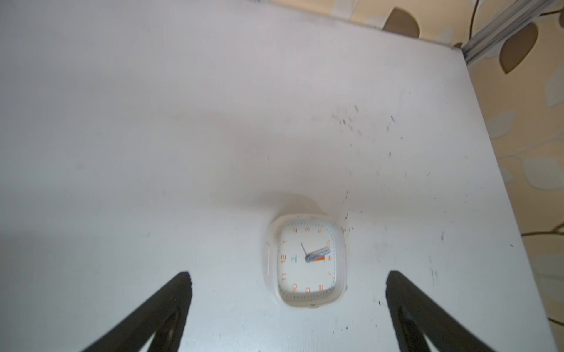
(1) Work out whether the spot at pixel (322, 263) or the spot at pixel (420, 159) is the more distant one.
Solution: spot at pixel (420, 159)
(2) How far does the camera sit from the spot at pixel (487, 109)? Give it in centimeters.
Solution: 44.3
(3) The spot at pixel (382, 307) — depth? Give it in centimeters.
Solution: 26.3
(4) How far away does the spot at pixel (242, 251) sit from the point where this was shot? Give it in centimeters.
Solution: 24.4
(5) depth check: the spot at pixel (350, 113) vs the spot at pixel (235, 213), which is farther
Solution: spot at pixel (350, 113)
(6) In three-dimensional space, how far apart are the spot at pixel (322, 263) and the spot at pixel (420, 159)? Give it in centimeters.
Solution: 25.7
